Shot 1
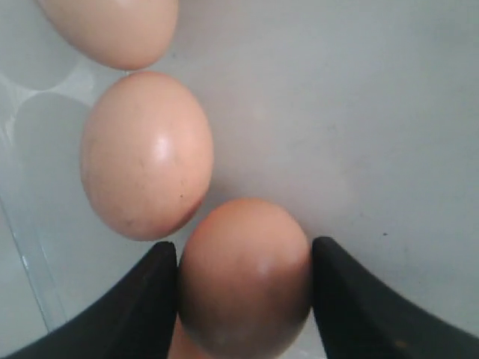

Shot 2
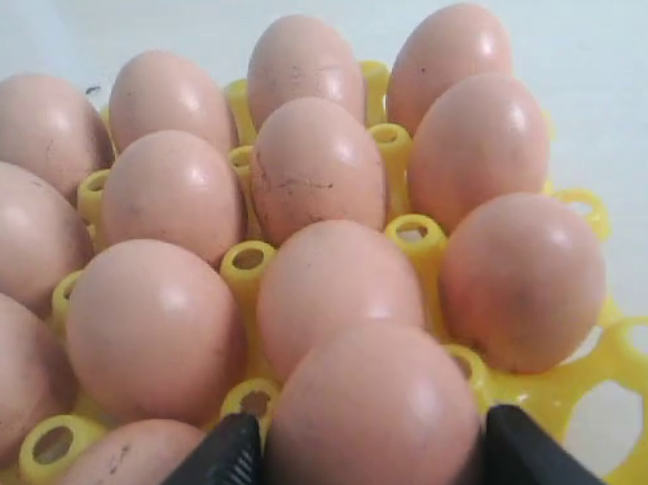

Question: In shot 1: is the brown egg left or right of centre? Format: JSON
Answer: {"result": "left"}

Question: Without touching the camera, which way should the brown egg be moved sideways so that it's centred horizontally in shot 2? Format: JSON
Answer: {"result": "left"}

